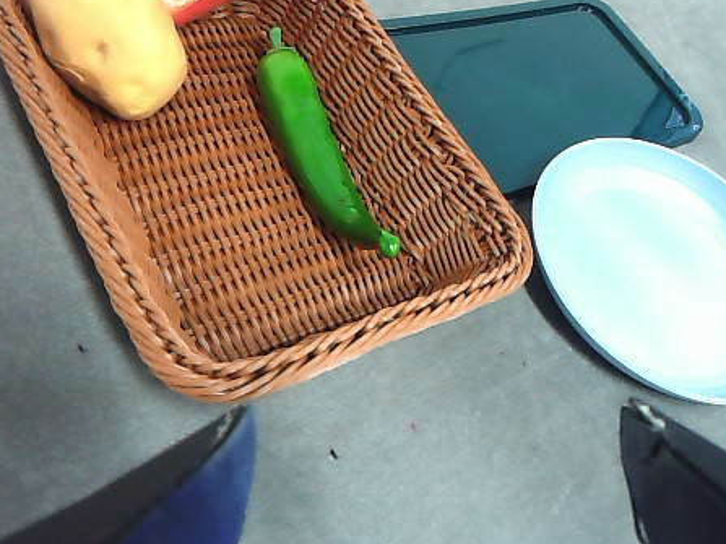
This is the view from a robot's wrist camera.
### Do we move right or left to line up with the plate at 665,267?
right

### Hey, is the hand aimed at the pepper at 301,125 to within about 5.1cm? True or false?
false

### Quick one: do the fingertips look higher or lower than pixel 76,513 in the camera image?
higher

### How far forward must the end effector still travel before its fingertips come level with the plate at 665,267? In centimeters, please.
34.7cm

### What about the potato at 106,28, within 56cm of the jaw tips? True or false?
true

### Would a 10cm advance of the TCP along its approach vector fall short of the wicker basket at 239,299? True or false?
true

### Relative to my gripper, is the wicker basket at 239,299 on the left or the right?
left

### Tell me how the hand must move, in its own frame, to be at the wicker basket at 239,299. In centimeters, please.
9.8cm left; 6.4cm down; 21.8cm forward

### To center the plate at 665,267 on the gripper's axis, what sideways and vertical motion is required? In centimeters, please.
14.9cm right; 9.4cm down

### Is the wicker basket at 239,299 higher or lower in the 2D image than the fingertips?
higher

